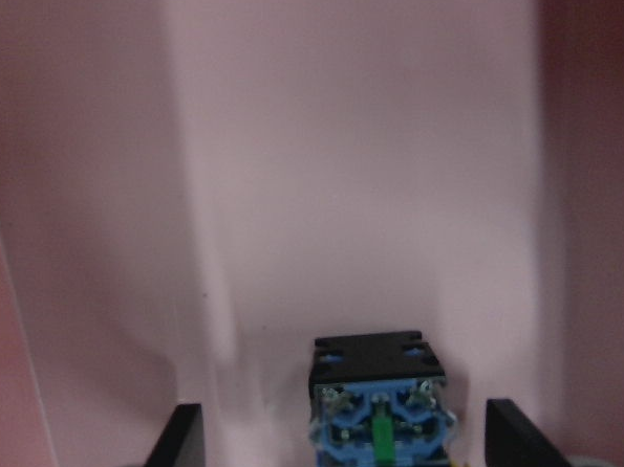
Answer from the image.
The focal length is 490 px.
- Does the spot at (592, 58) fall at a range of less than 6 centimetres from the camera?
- no
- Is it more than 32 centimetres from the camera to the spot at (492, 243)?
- no
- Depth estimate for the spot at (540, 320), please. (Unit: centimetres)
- 14.5 centimetres
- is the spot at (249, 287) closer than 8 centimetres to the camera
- no
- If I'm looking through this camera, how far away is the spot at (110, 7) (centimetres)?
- 12.8 centimetres
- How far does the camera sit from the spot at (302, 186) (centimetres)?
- 13.8 centimetres
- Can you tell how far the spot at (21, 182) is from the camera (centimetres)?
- 13.6 centimetres
